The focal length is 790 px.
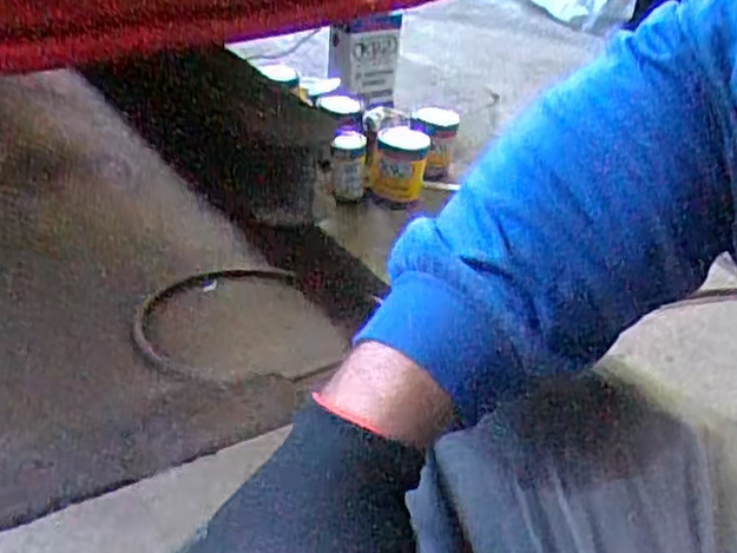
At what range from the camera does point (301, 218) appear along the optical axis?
152.3 cm

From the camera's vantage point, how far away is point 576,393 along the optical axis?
1.320ft

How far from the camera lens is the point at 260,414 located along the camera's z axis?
1149 millimetres

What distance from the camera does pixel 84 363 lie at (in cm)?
116.0

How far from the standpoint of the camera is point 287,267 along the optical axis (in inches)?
61.24

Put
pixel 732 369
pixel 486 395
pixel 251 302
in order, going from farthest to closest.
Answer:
1. pixel 251 302
2. pixel 732 369
3. pixel 486 395

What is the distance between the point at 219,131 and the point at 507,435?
1.071 m

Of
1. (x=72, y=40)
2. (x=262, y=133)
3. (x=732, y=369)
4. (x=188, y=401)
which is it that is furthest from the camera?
(x=262, y=133)

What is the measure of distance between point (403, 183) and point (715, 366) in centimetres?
70.4

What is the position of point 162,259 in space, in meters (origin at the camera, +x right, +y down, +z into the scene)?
(-0.422, -0.034, 1.609)

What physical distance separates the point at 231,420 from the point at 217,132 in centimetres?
52.0

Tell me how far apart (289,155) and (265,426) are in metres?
0.545

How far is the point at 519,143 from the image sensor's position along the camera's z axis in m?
0.363

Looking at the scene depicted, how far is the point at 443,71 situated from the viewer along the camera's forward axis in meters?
2.465

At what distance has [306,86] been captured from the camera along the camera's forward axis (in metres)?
1.808

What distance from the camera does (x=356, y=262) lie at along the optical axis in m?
1.566

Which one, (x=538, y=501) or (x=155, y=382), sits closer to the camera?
(x=538, y=501)

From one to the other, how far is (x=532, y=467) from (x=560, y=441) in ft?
0.065

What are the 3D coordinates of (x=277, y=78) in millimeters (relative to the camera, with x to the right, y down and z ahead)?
(-203, -443, 1767)

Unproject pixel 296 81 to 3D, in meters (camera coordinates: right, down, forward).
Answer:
(-0.162, -0.438, 1.781)

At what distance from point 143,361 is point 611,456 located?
92.7 cm

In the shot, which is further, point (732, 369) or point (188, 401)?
point (732, 369)

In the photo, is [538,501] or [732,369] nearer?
[538,501]
